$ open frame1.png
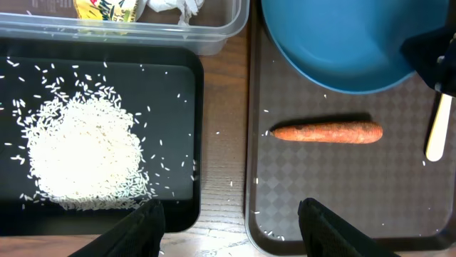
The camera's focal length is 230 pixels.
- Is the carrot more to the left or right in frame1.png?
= right
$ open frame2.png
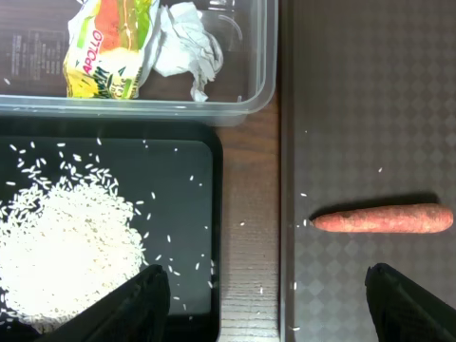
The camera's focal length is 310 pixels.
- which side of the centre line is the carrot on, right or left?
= right
